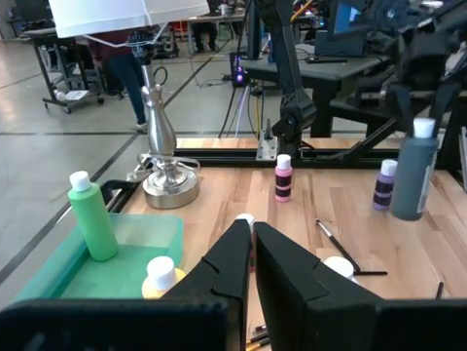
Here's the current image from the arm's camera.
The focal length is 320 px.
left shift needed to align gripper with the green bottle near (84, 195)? yep
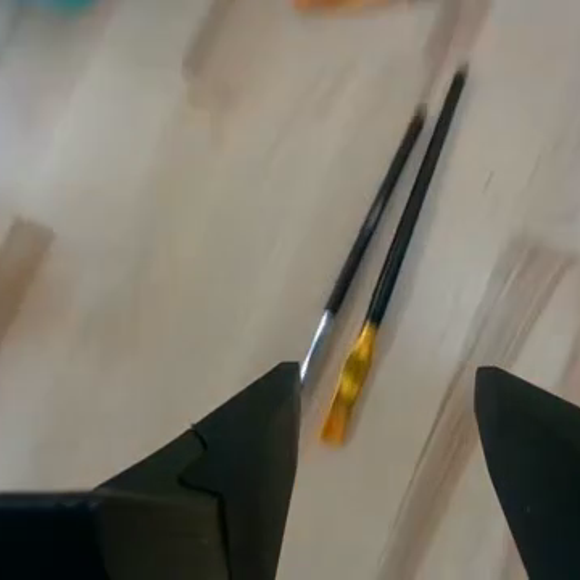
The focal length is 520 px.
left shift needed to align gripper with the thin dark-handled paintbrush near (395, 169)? nope
